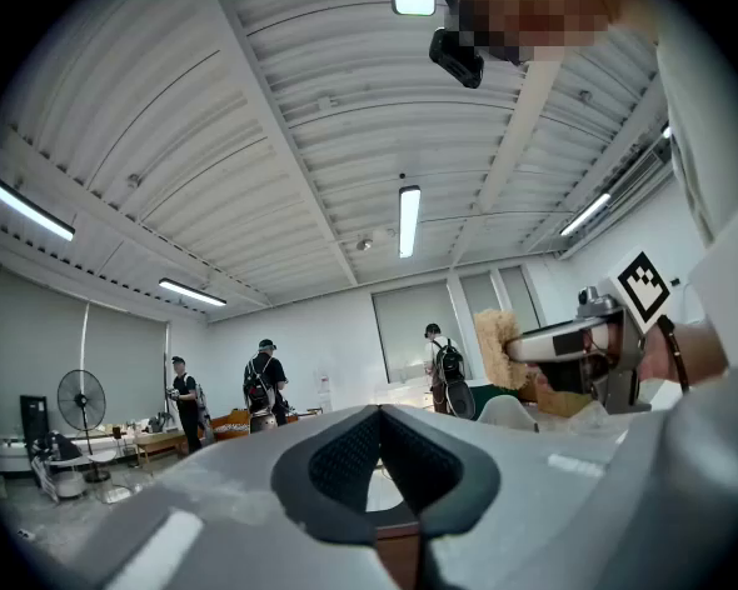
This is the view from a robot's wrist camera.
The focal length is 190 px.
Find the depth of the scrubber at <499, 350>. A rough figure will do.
Around 7 inches.
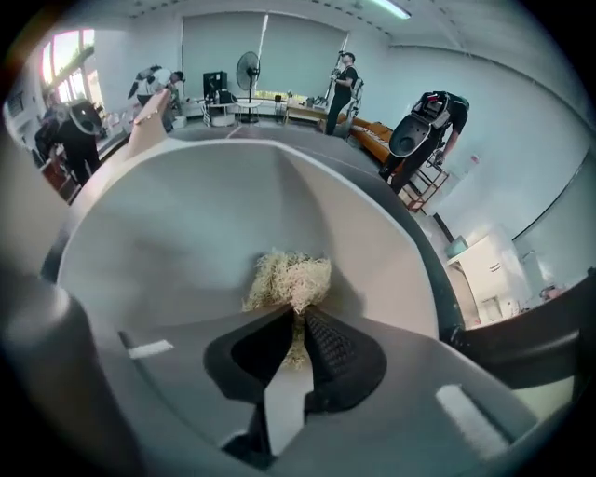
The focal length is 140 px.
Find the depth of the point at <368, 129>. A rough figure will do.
Around 93 inches.
